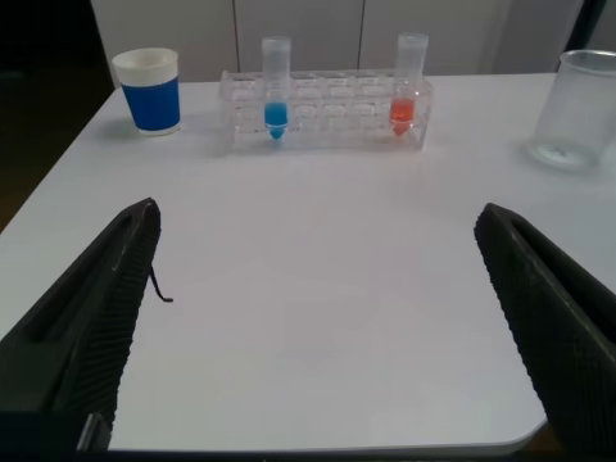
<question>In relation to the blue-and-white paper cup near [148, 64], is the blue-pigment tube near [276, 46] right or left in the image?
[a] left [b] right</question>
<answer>b</answer>
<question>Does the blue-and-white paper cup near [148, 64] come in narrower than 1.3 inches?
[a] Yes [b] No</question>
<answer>b</answer>
